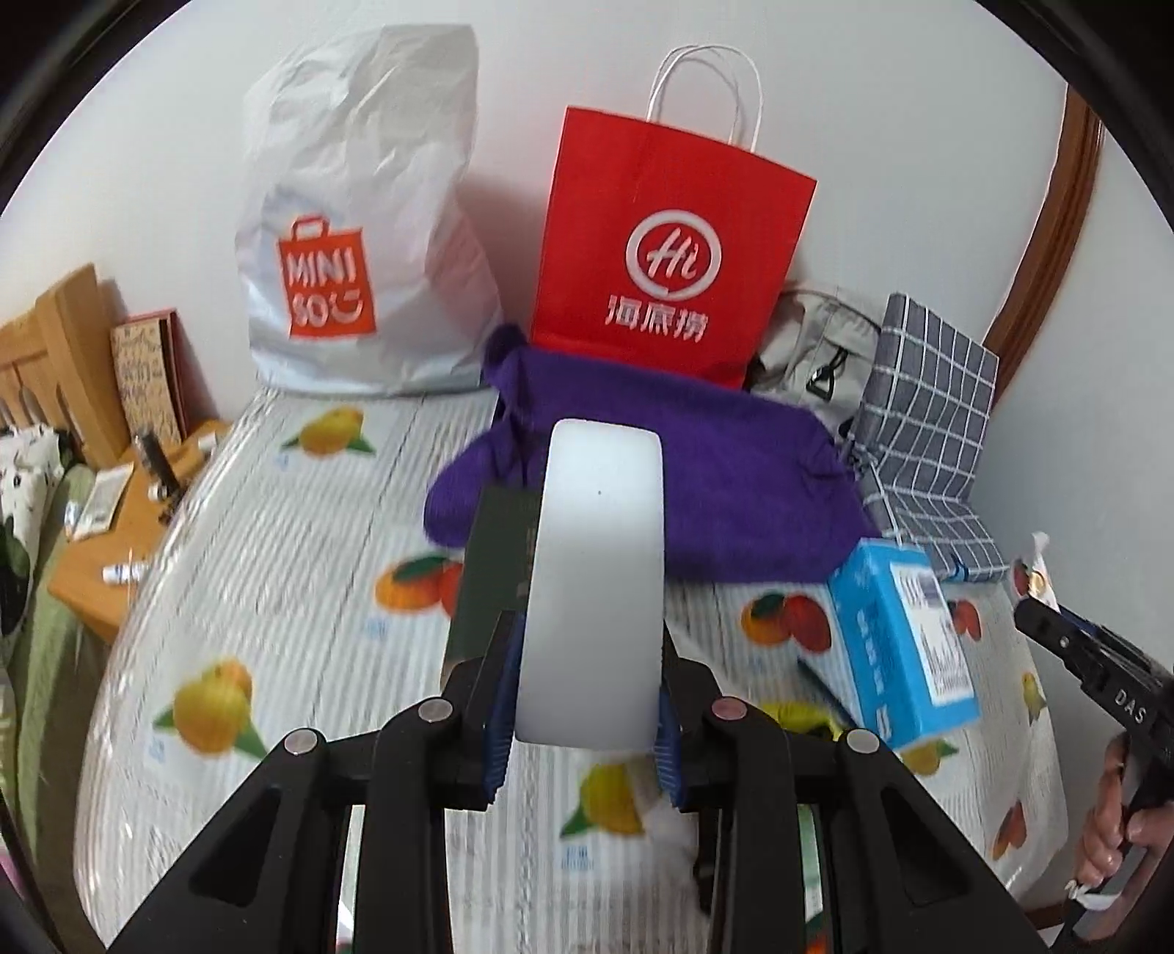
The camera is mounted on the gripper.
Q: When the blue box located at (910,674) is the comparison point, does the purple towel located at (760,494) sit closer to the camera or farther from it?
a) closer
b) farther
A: b
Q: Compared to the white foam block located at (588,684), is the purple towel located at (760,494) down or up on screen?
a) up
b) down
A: a
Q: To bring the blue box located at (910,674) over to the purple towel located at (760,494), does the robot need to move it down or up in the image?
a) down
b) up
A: b
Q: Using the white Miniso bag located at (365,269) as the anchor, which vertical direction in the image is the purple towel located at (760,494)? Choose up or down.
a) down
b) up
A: a
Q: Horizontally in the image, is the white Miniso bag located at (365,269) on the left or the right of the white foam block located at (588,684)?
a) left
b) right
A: a
